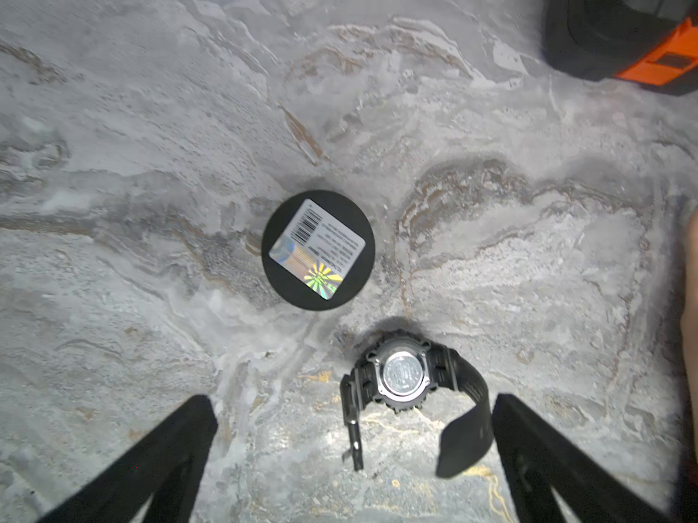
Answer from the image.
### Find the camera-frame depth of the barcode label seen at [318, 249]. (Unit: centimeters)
roughly 21.1 centimeters

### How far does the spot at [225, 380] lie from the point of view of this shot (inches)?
roughly 9.0 inches

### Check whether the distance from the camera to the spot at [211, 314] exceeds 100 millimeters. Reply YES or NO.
YES

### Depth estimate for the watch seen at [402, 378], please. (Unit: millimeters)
roughly 214 millimeters

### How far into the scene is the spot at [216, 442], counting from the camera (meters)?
roughly 0.226 meters

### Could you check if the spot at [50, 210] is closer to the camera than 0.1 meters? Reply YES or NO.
NO

